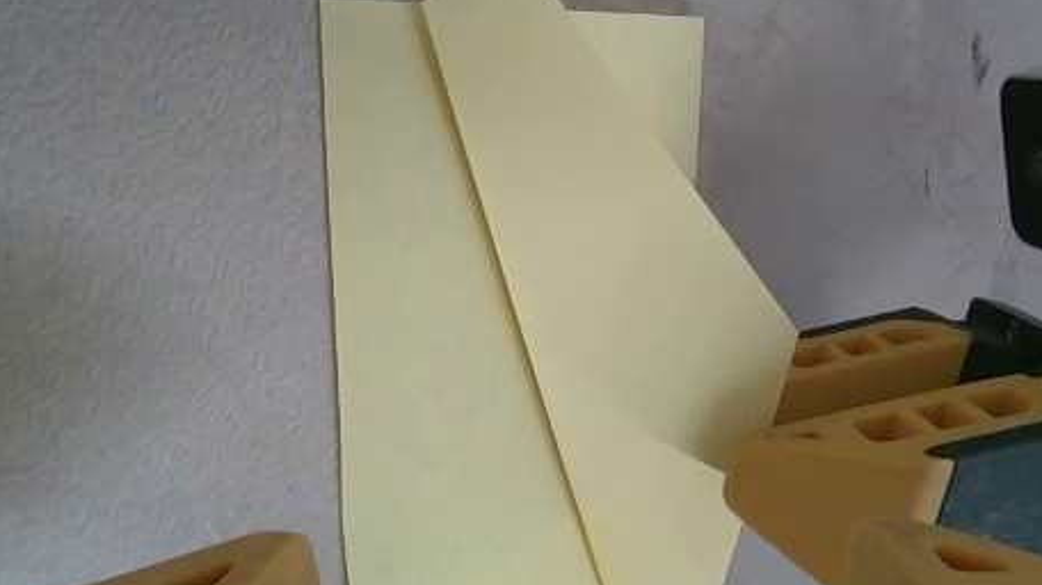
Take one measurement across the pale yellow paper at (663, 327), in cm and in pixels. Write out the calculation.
True size ≈ 5.0 cm
Edge pixels: (533, 369), (767, 294)
Size in pixels = √((767 - 533)² + (369 - 294)²) = 246 px
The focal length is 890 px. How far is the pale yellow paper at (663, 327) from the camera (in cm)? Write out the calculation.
Depth = focal length × true size / size in pixels = 890 × 5.0 / 246 = 18.1 cm
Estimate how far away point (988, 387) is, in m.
0.18
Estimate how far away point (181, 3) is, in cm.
10.8
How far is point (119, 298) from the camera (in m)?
0.11
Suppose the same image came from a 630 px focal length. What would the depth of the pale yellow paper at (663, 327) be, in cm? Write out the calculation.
Depth = focal length × true size / size in pixels = 630 × 5.0 / 246 = 12.8 cm
